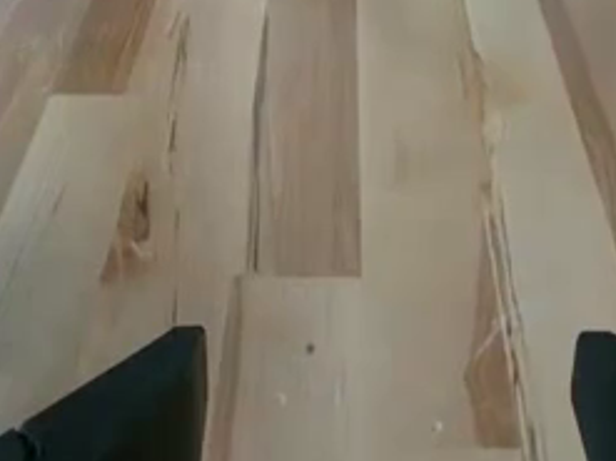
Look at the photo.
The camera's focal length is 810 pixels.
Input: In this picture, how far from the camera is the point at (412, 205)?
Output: 294 mm
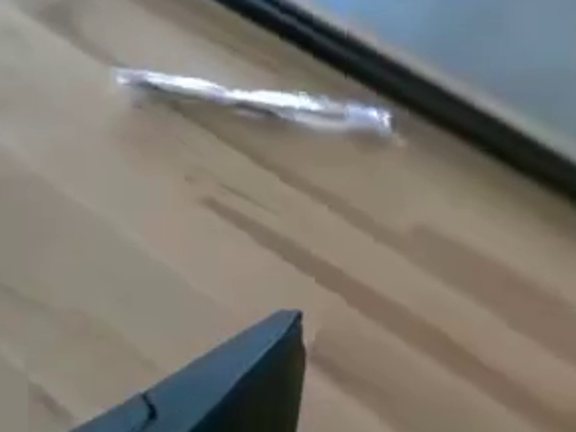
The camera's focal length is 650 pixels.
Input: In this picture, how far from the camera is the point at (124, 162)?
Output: 443 mm
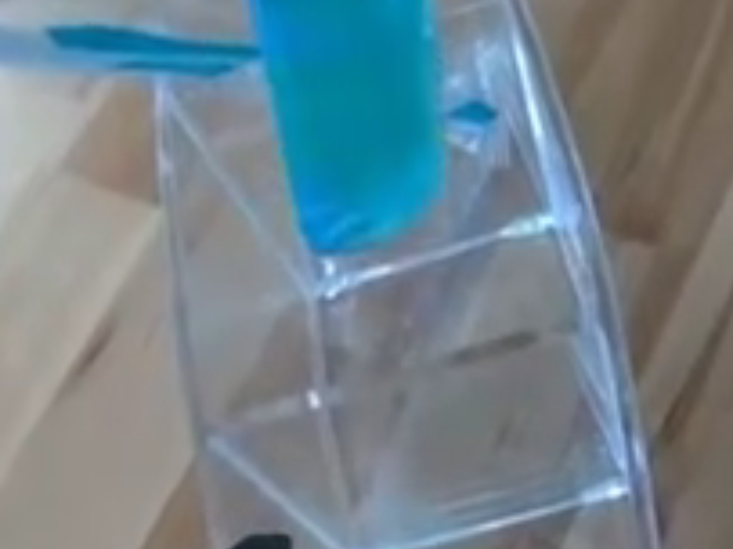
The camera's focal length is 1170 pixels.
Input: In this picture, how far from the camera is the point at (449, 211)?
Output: 287 mm
